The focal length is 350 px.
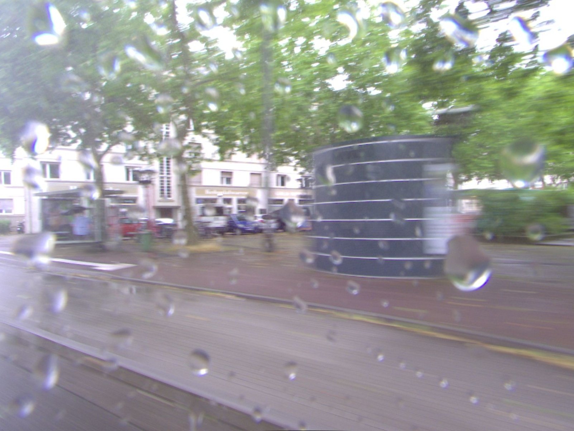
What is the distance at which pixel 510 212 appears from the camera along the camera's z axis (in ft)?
43.8

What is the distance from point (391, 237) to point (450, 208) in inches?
52.9

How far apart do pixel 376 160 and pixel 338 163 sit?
851 mm

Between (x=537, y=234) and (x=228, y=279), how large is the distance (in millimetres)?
13213

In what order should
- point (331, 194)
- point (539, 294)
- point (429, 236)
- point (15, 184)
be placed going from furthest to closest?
point (15, 184) → point (331, 194) → point (429, 236) → point (539, 294)

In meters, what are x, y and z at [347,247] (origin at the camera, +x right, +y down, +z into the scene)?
(1.25, 0.64, 7.22)

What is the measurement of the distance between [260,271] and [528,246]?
9818 millimetres

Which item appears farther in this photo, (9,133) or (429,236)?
(9,133)

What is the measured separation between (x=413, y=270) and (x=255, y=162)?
1569 inches

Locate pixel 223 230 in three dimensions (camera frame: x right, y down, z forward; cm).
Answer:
(-440, 102, 2480)

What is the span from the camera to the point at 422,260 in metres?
6.68

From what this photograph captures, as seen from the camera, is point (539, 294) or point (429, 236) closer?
point (539, 294)

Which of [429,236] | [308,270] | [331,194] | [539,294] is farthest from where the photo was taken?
[308,270]

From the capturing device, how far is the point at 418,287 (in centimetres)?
646

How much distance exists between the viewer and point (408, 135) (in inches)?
266

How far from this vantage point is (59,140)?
24.7 m

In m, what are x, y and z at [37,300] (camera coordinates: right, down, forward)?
(-4.92, 1.62, 7.20)

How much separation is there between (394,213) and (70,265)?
34.0 feet

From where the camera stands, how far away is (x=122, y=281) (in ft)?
30.2

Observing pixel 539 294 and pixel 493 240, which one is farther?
pixel 493 240

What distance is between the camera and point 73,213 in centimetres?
1417

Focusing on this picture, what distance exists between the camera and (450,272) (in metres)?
6.81

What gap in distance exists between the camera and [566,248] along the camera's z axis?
11373mm
